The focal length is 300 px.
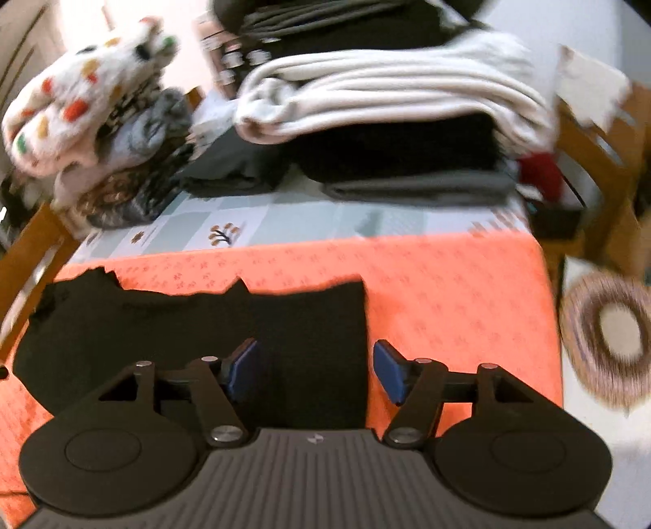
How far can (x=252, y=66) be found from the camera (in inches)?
26.43

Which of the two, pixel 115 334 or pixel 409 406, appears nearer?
pixel 409 406

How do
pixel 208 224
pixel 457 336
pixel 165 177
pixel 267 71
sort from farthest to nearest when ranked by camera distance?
pixel 165 177 > pixel 208 224 > pixel 267 71 > pixel 457 336

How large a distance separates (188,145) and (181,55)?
2.125 feet

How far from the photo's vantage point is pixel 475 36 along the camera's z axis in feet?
0.71

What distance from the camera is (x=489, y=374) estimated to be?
0.08m

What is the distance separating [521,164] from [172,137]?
0.86 m

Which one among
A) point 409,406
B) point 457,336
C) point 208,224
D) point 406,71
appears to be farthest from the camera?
point 208,224

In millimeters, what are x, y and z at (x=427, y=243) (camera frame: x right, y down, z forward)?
(101, -28, 268)

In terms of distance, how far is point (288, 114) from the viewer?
26.3cm

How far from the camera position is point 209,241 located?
370 millimetres

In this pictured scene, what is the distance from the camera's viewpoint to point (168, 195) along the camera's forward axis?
486 mm

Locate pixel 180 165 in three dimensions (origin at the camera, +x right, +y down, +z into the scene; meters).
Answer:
(-0.269, -0.211, 0.523)

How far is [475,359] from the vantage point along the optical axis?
18.5cm

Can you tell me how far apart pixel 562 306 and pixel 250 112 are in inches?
26.64

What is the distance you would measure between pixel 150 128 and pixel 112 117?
0.07 m

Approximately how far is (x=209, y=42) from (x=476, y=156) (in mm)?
779

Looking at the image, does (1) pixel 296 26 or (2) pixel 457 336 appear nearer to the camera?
(2) pixel 457 336

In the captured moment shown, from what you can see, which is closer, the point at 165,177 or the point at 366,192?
the point at 366,192

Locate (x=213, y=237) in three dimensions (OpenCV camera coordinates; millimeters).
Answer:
(-135, -47, 373)

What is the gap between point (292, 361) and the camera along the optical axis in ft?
0.69

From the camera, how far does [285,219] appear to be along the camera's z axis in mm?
354

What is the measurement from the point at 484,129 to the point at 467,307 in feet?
0.57
